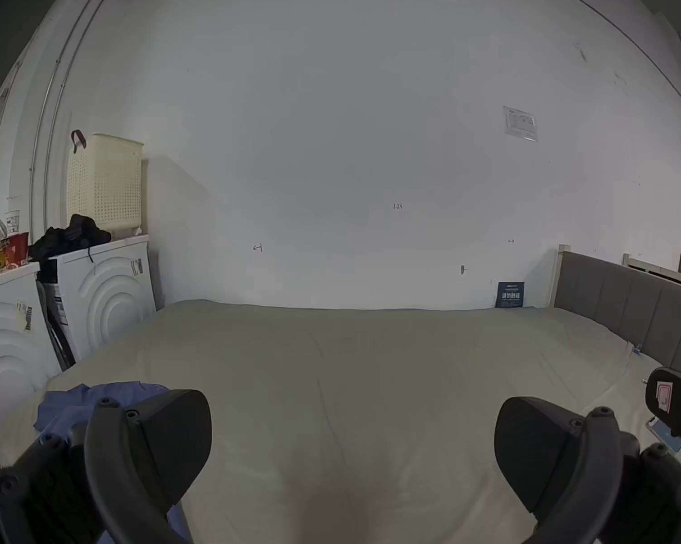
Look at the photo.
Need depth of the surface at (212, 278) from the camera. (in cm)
Somewhere near 120.9 cm.
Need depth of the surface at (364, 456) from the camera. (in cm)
Somewhere near 37.2 cm.
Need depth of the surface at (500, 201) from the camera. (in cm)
Somewhere near 106.3 cm.
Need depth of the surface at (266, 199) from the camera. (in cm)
Somewhere near 112.2 cm.
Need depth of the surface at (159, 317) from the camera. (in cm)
Somewhere near 92.8 cm.
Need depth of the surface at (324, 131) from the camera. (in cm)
Somewhere near 104.7 cm.
